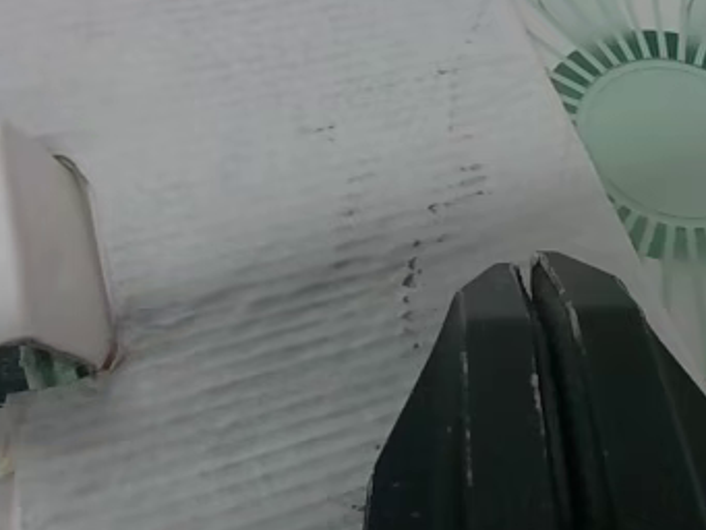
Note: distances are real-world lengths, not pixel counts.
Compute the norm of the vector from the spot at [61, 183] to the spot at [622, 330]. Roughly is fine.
About 7 cm.

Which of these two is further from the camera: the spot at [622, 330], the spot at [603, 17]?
The spot at [603, 17].

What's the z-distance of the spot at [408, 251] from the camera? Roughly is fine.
About 11 cm.

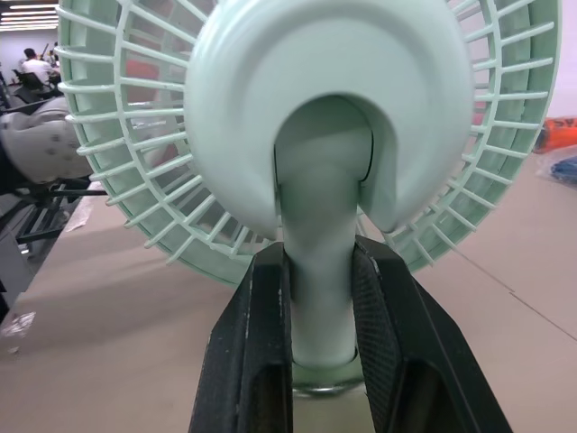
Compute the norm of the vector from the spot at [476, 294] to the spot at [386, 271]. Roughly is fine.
About 24 cm.

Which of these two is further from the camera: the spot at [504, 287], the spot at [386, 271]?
The spot at [504, 287].

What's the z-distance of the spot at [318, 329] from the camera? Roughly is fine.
About 9 cm.

